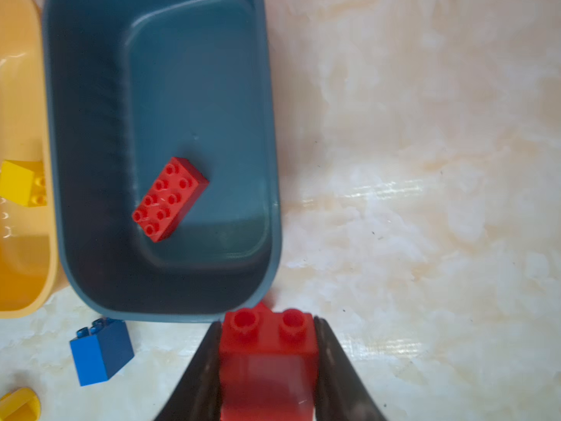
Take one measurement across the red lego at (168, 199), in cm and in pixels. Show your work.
Actual span ≈ 3.4 cm
Opposite edges: (151, 187), (186, 212)
Span in pixels = √((186 - 151)² + (212 - 187)²) = 43 px
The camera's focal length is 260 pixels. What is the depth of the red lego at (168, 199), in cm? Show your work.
Depth = focal length × actual span / span in pixels = 260 × 3.4 / 43 = 20.6 cm
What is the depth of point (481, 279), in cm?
18.4
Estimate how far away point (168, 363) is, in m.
0.242
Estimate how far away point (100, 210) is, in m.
0.213
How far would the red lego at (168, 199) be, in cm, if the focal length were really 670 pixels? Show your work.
Depth = focal length × actual span / span in pixels = 670 × 3.4 / 43 = 53.0 cm
